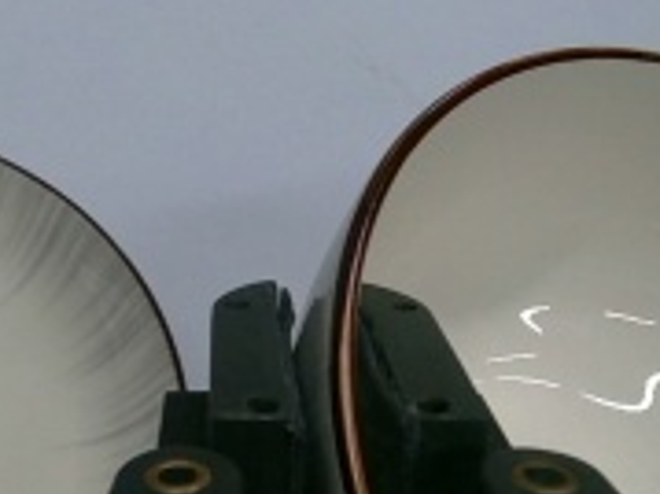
In this image, the depth of the spot at pixel <149, 311> is roughly 7.2 inches.
The distance between the camera and the spot at pixel <212, 31> comes out to 12.5 inches.
Looking through the camera, the spot at pixel <212, 101> is about 11.4 inches away.
Between the spot at pixel <182, 145> and the spot at pixel <355, 112>, the object deeper in the scene is the spot at pixel <355, 112>.
